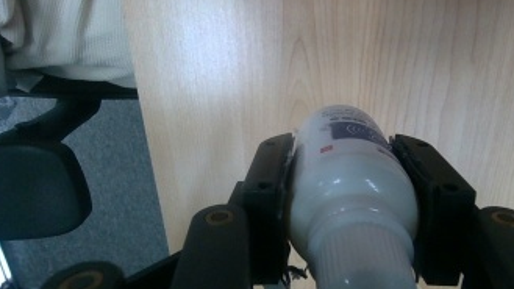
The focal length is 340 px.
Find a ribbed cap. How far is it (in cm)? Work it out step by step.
Pixel: (361, 255)
Endpoints: (317, 285), (413, 275)
Size in pixels = √((413 − 317)² + (285 − 275)²) = 97 px
Actual size ≈ 1.7 cm
Distance = focal length × actual size ÷ size in pixels = 340 × 1.7 ÷ 97 = 6.0 cm
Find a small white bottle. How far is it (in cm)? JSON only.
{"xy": [352, 211], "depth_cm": 6.9}
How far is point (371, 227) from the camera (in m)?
0.066
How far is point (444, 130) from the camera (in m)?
0.271
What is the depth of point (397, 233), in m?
0.067
